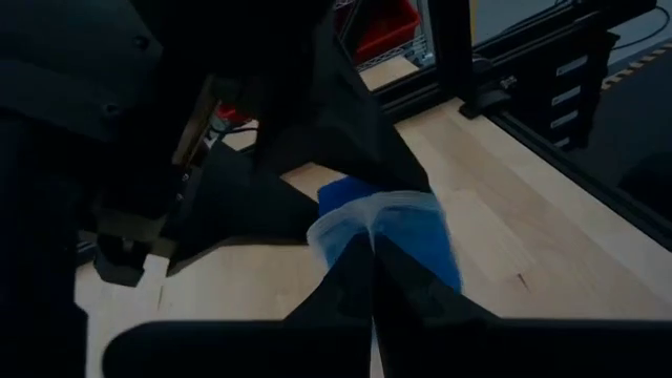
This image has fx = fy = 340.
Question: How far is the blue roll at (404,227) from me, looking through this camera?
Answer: 12.3 centimeters

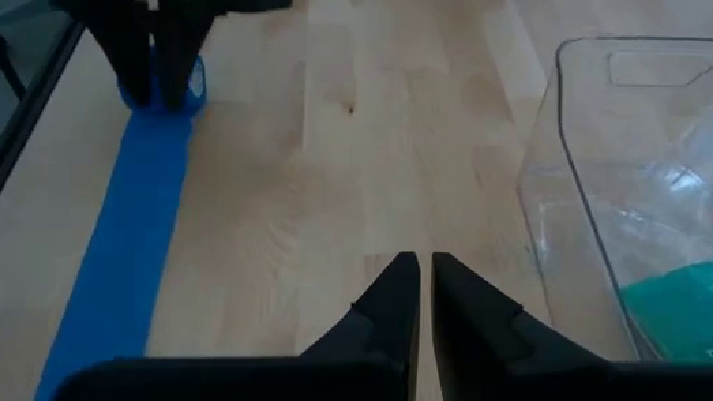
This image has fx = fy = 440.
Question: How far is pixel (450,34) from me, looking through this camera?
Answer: 41.9 centimeters

